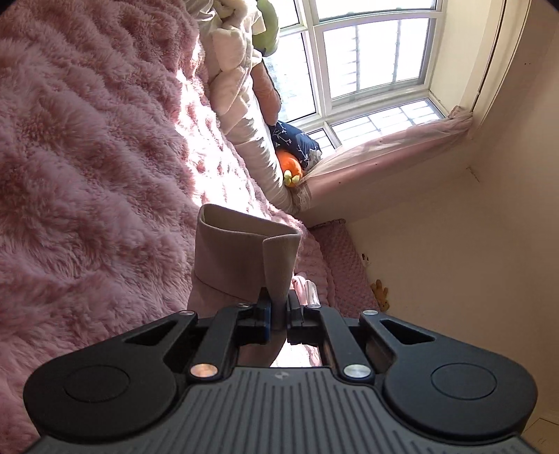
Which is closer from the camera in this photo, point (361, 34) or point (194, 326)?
point (194, 326)

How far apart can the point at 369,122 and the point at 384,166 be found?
2.687 ft

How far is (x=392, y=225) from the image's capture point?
2471 mm

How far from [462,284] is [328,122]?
6.648ft

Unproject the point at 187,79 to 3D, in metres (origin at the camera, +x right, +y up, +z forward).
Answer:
(-0.201, 0.325, 0.468)

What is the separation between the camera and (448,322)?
2.019 metres

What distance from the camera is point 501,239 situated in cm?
208.4

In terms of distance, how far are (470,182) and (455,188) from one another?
24.4cm

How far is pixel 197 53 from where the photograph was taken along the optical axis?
446 mm

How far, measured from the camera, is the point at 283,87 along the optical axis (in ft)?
5.908

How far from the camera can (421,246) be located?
2338 millimetres

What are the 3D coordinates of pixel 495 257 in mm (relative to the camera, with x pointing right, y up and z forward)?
(2251, -280, 2059)

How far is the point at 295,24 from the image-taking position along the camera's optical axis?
1291 millimetres

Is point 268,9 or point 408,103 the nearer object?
point 268,9

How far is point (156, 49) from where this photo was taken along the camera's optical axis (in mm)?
310

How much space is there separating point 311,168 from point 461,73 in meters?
1.607

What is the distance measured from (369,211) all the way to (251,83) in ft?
6.338

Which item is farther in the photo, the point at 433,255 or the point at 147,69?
the point at 433,255

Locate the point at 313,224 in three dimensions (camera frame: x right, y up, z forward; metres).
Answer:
(0.286, 0.059, 2.326)

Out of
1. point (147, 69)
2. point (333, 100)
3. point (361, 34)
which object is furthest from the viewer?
point (333, 100)

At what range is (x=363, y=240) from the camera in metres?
2.483

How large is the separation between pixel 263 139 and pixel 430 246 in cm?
207.0

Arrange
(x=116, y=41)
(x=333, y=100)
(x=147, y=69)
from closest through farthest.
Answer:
1. (x=116, y=41)
2. (x=147, y=69)
3. (x=333, y=100)
